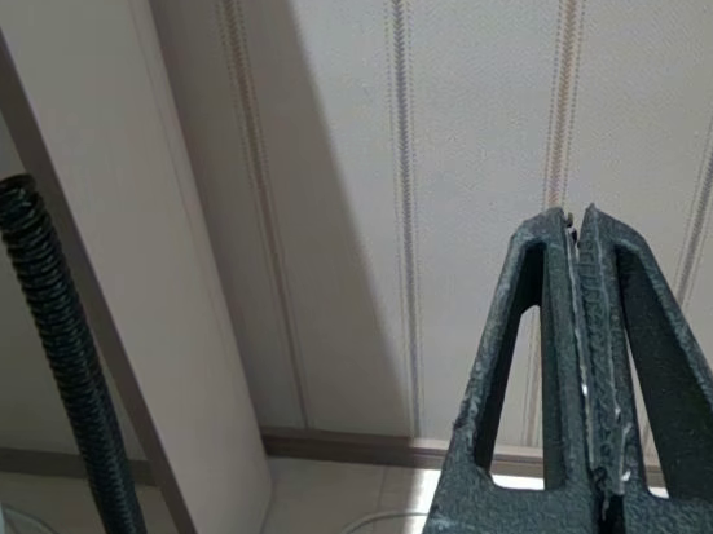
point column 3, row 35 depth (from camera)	16.9 inches
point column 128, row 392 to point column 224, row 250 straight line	8.5 inches
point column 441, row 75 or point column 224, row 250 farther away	point column 224, row 250
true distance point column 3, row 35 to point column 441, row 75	12.0 inches
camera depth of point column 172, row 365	25.7 inches
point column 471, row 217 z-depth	27.7 inches
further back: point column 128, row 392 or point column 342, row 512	point column 342, row 512
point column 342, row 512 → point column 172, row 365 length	13.2 inches
